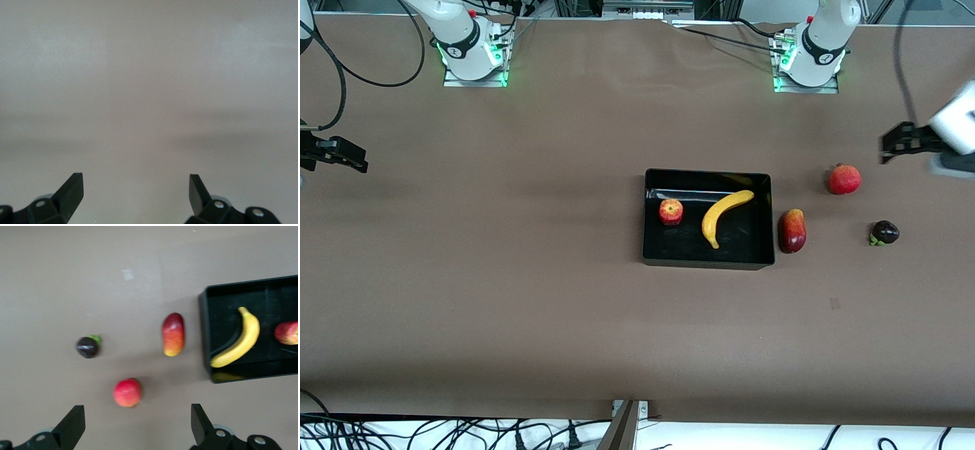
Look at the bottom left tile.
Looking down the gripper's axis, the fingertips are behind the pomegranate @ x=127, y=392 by 320 millimetres.
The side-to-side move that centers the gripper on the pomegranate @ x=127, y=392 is 52 millimetres left.
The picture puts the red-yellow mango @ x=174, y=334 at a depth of 479 millimetres.
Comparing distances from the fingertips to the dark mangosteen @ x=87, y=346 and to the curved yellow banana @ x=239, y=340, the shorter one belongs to the dark mangosteen.
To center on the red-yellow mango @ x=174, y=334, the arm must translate right.
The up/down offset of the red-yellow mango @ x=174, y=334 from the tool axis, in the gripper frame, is 49 millimetres up.
